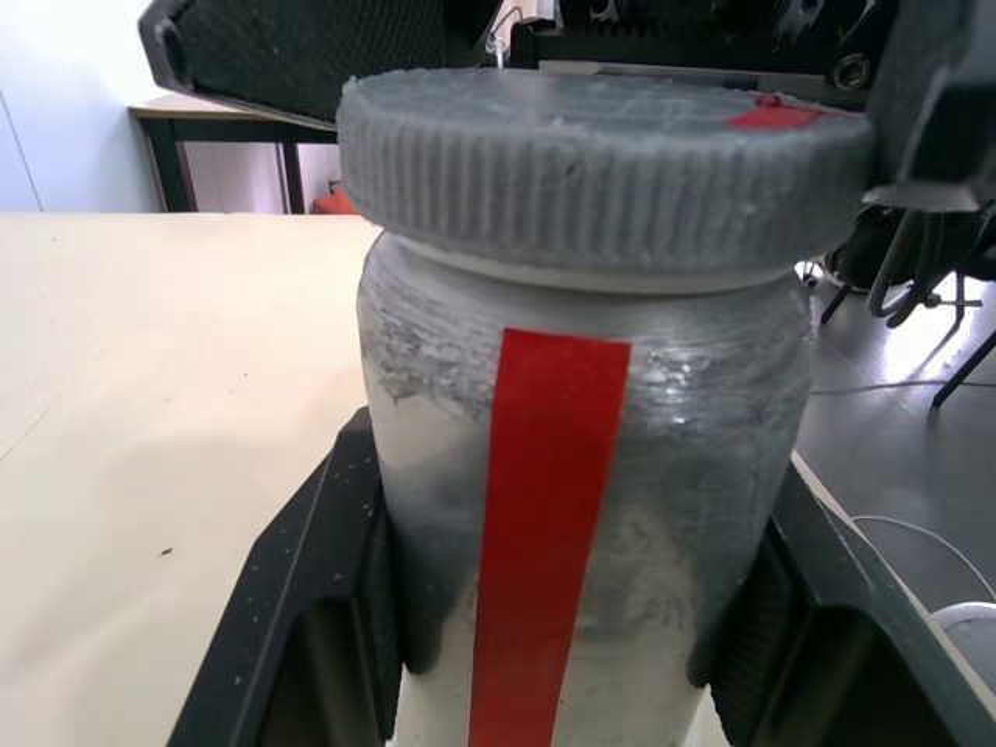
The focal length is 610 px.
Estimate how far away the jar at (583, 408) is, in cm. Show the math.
True size ≈ 4.3 cm
Endpoints: (371, 408), (802, 408)
Apparent size = 802 - 371 = 431 px
Distance from the camera = focal length × true size / apparent size = 610 × 4.3 / 431 = 6.1 cm
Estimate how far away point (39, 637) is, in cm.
17.8
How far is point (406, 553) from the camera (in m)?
0.065
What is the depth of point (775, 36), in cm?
9.5
